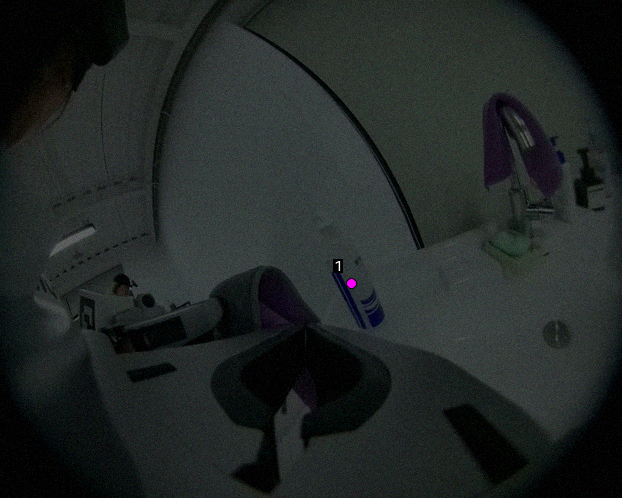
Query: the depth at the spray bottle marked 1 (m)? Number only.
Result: 0.229
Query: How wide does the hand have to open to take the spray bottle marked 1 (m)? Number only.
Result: 0.056
